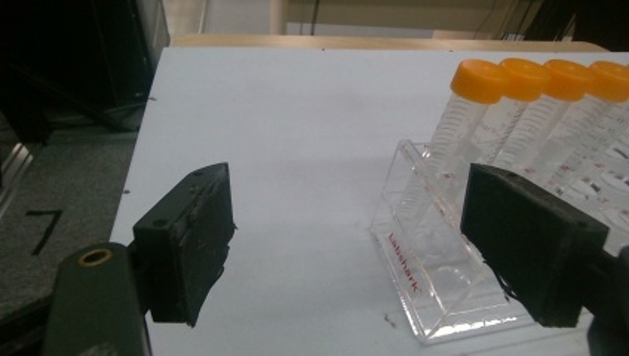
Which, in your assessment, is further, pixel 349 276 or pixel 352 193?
pixel 352 193

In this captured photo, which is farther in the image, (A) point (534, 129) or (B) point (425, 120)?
(B) point (425, 120)

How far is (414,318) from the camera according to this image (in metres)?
0.18

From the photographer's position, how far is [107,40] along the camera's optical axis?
3.775 ft

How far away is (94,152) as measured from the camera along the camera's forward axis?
1189 mm

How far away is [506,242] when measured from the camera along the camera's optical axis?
0.273 feet

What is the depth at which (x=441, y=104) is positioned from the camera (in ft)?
1.18

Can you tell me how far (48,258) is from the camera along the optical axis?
869 mm

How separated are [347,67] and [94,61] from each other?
116.1cm

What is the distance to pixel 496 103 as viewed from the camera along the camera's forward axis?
13.3cm

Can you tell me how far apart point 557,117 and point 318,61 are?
0.992 ft

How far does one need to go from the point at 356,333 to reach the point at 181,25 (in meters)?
2.58

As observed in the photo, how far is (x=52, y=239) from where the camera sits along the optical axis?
911mm

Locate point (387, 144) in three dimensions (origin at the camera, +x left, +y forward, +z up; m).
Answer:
(-0.067, 0.294, 0.030)

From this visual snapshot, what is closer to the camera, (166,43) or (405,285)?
(405,285)

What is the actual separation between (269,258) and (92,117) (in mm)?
1322

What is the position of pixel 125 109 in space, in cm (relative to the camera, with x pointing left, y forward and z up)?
(77.4, 131.2, 28.3)
